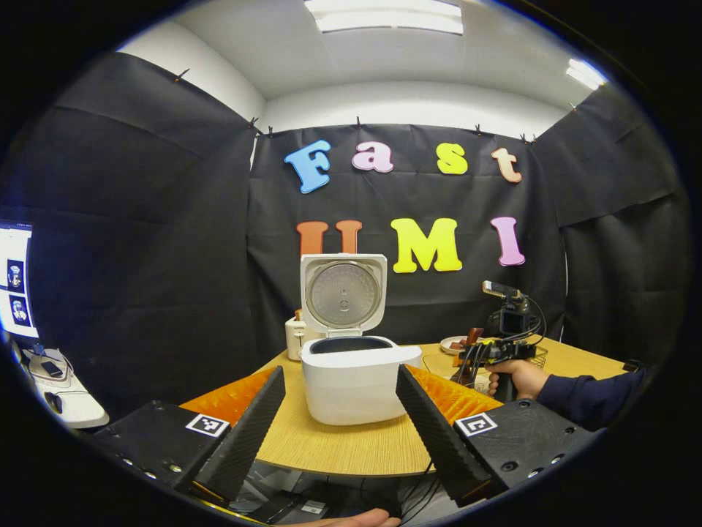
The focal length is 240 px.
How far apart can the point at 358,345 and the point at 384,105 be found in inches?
82.06

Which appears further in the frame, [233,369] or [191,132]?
[233,369]

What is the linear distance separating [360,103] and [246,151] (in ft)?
4.130

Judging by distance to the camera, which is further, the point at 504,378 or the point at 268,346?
the point at 268,346

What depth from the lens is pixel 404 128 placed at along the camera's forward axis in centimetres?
114.1

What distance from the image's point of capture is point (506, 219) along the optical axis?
1043 mm

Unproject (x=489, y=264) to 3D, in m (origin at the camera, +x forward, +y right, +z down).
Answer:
(1.036, 0.704, 0.004)

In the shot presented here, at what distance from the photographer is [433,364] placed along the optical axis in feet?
2.251

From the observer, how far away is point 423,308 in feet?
3.430

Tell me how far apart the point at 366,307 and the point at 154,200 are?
83.3 cm

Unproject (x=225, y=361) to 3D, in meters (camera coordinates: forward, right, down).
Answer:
(0.839, -0.555, 0.493)

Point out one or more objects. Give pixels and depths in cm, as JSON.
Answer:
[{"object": "open rice cooker", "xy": [353, 366], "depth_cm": 34.1}]

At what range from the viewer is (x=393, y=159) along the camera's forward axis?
1142 mm

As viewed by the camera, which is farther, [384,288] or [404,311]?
[404,311]

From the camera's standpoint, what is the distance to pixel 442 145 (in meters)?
1.123

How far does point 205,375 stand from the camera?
2.370 feet

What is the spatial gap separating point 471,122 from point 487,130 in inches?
5.06

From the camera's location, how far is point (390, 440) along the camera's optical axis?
0.296m
